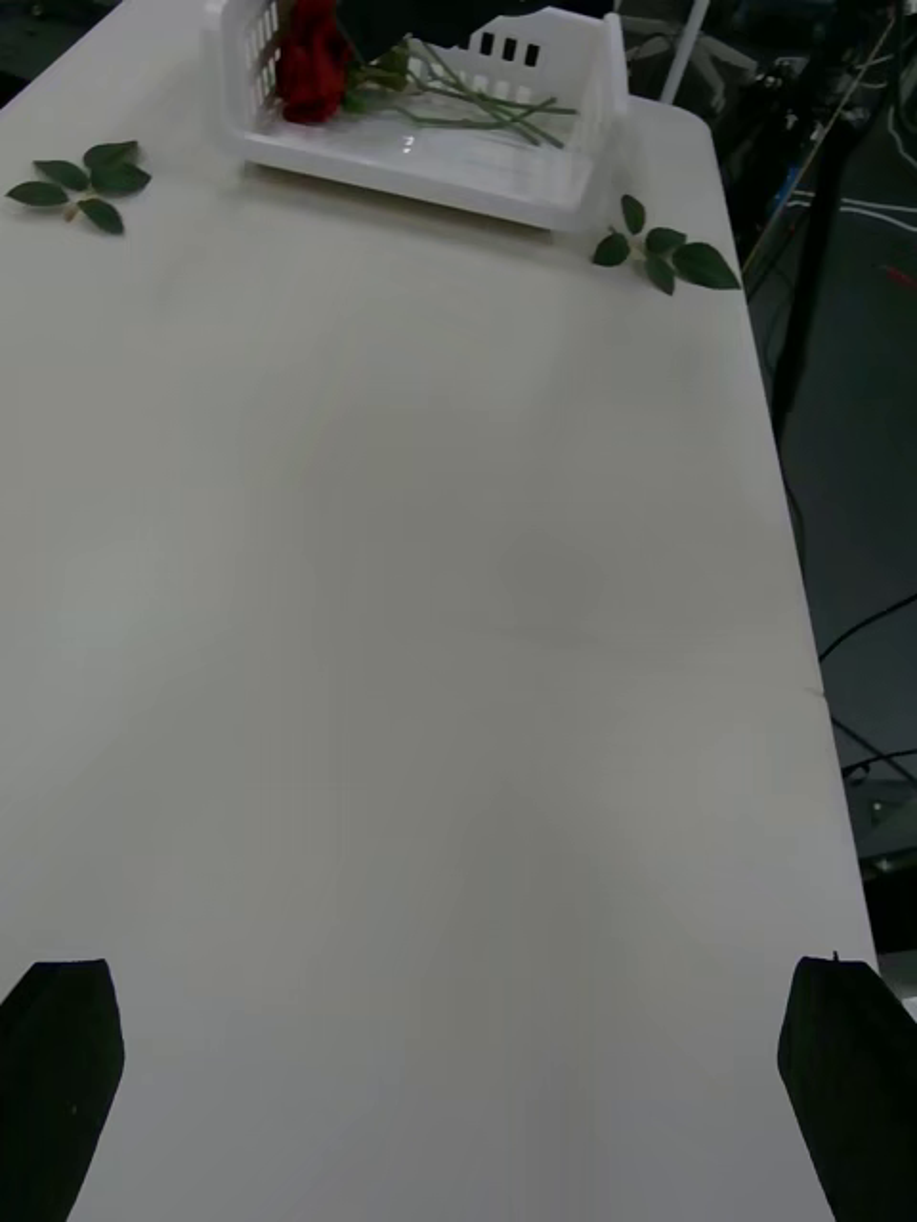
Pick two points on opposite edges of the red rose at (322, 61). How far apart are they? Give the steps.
True span ≈ 6.6 cm
Endpoints: (279, 61), (348, 61)
Span in pixels = 348 - 279 = 69 px
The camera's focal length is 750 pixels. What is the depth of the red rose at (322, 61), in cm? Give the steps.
Depth = focal length · true span / span in pixels = 750 · 6.6 / 69 = 71.7 cm
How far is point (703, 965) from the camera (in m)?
0.361
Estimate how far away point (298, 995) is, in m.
0.324
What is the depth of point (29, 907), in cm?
32.5
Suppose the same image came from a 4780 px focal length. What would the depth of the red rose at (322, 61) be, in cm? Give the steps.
Depth = focal length · true span / span in pixels = 4780 · 6.6 / 69 = 457.2 cm
